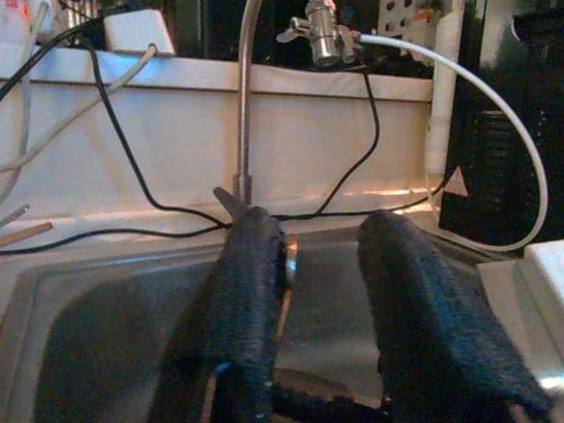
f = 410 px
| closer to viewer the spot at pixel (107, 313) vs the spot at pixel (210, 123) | spot at pixel (107, 313) |
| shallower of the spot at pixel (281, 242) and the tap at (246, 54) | spot at pixel (281, 242) |
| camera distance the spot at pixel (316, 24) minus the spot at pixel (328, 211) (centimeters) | -30.6 |
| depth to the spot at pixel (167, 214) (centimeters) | 54.2 |
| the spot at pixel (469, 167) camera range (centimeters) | 56.7 |
